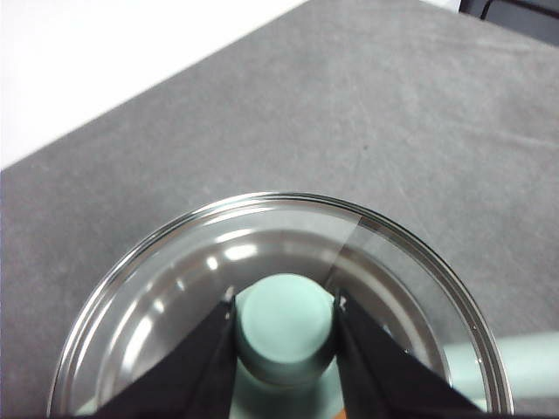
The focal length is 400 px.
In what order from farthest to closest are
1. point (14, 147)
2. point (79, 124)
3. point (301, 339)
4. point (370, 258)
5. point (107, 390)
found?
point (79, 124) → point (14, 147) → point (370, 258) → point (107, 390) → point (301, 339)

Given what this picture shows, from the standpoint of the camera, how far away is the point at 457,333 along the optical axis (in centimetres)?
15.1

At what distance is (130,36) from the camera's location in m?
0.485

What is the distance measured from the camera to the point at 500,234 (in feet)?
1.302

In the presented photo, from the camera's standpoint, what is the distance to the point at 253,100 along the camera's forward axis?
0.530 metres

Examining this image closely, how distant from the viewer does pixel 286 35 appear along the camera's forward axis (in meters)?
0.633

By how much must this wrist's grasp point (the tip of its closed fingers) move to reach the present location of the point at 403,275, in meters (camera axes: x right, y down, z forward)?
(0.049, -0.002, 0.046)

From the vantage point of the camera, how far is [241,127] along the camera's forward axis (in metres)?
0.498

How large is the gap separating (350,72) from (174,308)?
487 millimetres

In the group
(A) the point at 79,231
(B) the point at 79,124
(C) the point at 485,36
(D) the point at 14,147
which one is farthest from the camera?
(C) the point at 485,36

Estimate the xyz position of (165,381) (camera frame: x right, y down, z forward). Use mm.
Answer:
(-23, 33, 77)

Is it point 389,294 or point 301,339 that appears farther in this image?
point 389,294

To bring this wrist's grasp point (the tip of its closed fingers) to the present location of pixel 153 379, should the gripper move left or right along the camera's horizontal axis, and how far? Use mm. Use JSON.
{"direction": "left", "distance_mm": 27}

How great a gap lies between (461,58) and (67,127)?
55.1 cm

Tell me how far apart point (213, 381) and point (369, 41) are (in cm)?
62.9

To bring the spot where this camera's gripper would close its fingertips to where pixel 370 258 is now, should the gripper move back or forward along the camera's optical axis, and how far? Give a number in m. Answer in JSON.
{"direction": "forward", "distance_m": 0.053}

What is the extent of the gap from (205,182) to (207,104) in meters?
0.137

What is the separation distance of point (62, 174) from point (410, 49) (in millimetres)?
512

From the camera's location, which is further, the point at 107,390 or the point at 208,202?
the point at 208,202

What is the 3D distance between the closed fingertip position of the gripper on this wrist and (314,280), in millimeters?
59

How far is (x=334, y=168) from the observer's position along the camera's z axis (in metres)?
0.455

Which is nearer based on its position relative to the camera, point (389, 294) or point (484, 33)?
point (389, 294)

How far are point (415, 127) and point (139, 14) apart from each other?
0.363 meters

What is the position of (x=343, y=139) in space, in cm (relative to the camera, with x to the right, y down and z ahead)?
(7.0, -8.7, 48.5)

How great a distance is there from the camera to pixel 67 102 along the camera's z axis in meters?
0.470

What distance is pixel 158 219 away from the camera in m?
0.408

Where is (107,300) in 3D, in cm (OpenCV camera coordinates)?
(-7.1, 3.6, 15.9)
